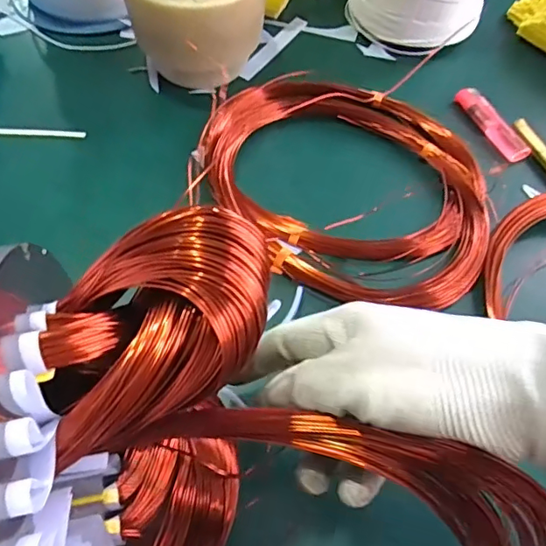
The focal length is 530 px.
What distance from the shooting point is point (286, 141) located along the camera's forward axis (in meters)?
0.420

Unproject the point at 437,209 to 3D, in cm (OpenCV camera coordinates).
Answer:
(11.9, -4.6, 38.7)

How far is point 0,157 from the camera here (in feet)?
1.331

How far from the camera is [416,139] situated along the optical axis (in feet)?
1.369

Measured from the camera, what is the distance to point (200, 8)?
1.217 ft

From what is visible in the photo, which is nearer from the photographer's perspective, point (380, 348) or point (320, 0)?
point (380, 348)

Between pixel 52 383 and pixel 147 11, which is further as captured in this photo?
pixel 147 11

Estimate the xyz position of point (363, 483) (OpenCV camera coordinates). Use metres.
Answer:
(0.040, 0.094, 0.238)

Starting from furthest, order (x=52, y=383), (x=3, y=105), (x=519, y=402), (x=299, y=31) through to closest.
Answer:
1. (x=299, y=31)
2. (x=3, y=105)
3. (x=519, y=402)
4. (x=52, y=383)

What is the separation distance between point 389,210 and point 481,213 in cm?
6.4

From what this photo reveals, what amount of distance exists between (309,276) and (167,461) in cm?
16.1

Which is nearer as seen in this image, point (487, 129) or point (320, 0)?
point (487, 129)

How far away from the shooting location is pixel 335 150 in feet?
1.378

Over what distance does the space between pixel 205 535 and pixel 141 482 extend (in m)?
0.036

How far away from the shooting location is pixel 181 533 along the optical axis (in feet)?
0.698

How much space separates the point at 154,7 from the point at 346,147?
17.2 cm

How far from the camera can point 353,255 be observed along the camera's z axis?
14.65 inches

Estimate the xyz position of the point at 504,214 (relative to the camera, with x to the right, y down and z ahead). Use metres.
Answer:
(0.166, -0.042, 0.385)

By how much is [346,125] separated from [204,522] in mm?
316

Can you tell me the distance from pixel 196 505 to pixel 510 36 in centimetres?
50.3

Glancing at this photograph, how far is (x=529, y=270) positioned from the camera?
0.370 m

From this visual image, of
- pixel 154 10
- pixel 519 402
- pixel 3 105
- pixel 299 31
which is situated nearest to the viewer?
pixel 519 402

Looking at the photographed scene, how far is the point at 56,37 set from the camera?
478 millimetres
